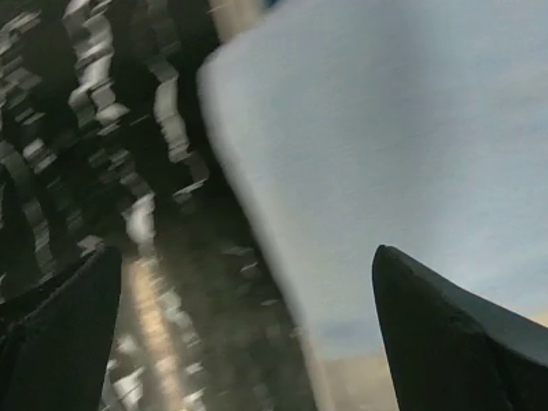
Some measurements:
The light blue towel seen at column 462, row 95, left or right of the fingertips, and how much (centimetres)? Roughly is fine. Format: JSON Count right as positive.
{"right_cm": 9}

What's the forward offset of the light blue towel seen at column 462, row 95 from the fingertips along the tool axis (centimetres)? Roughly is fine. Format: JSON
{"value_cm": 9}

